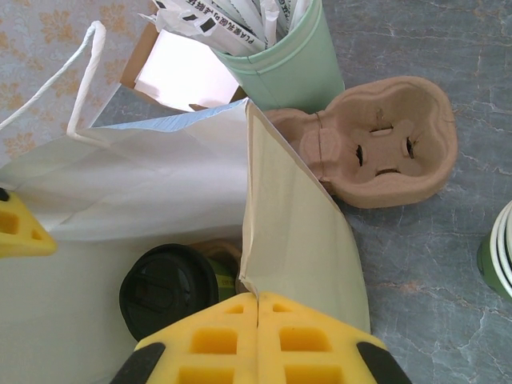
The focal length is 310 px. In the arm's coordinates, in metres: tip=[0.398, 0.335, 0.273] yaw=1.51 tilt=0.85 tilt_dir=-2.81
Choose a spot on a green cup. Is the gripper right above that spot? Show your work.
Green cup: pixel (296, 74)
Going straight down, the gripper lands at: (305, 302)
Gap right in the picture ≈ -0.023 m
Gap up in the picture ≈ 0.189 m
Picture right, in the arm's axes = (cos(yaw), sin(yaw)) = (cos(1.51), sin(1.51)) = (0.061, 0.998)
Picture up, in the arm's axes = (-sin(yaw), cos(yaw)) = (-0.998, 0.061)
Move = gap right × picture right + gap up × picture up = -0.023 × (0.061, 0.998) + 0.189 × (-0.998, 0.061) = (-0.190, -0.011) m
New position = tip + move = (0.398, 0.335) + (-0.190, -0.011) = (0.208, 0.324) m
Length of the move = √((-0.190)² + (-0.011)²) = 0.190 m
Lined up (within 0.02 m)? 0.190 ≥ 0.02, so no
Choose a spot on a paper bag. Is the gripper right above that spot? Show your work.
Paper bag: pixel (168, 183)
Going straight down, the gripper lands at: (305, 302)
Gap right in the picture ≈ -0.082 m
Gap up in the picture ≈ 0.066 m
Picture right, in the arm's axes = (cos(yaw), sin(yaw)) = (cos(1.51), sin(1.51)) = (0.061, 0.998)
Picture up, in the arm's axes = (-sin(yaw), cos(yaw)) = (-0.998, 0.061)
Move = gap right × picture right + gap up × picture up = -0.082 × (0.061, 0.998) + 0.066 × (-0.998, 0.061) = (-0.071, -0.078) m
New position = tip + move = (0.398, 0.335) + (-0.071, -0.078) = (0.327, 0.257) m
Length of the move = √((-0.071)² + (-0.078)²) = 0.105 m
Lined up (within 0.02 m)? 0.105 ≥ 0.02, so no
